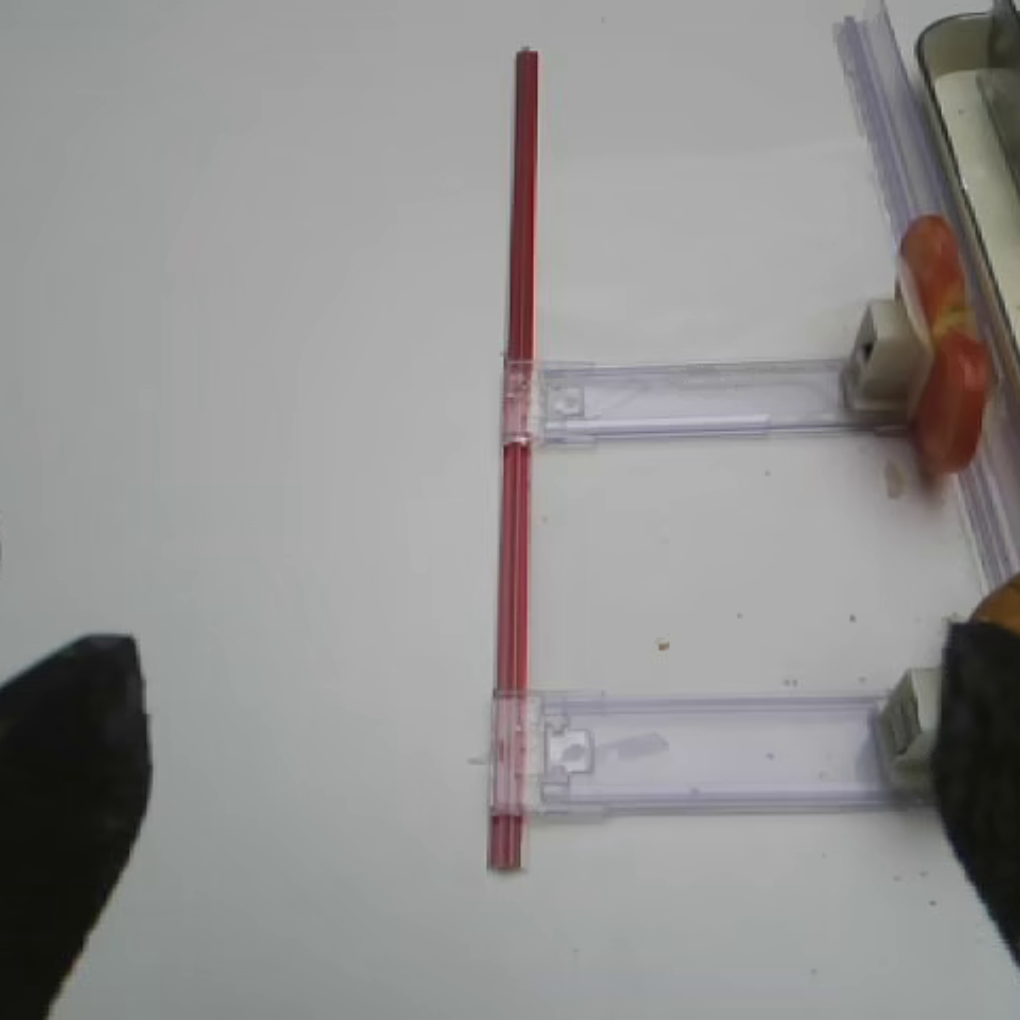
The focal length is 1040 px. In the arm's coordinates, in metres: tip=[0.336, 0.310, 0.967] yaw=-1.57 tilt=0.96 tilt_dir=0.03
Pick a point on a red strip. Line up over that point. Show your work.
Red strip: pixel (515, 553)
Going straight down, the gripper lands at: (559, 974)
Offset right in the image ≈ -0.013 m
Offset up in the image ≈ 0.136 m
Image right, in the arm's axes = (cos(yaw), sin(yaw)) = (cos(-1.57), sin(-1.57)) = (0.001, -1.000)
Image up, in the arm's axes = (-sin(yaw), cos(yaw)) = (1.000, 0.001)
Move = offset right * image right + offset up * image up = -0.013 * (0.001, -1.000) + 0.136 * (1.000, 0.001) = (0.136, 0.013) m
New position = tip + move = (0.336, 0.310) + (0.136, 0.013) = (0.472, 0.323) m
Distance to move = sqrt(0.136^2 + 0.013^2) = 0.137 m
Lined up to begin with (within 0.02 m)? 0.137 >= 0.02, so no
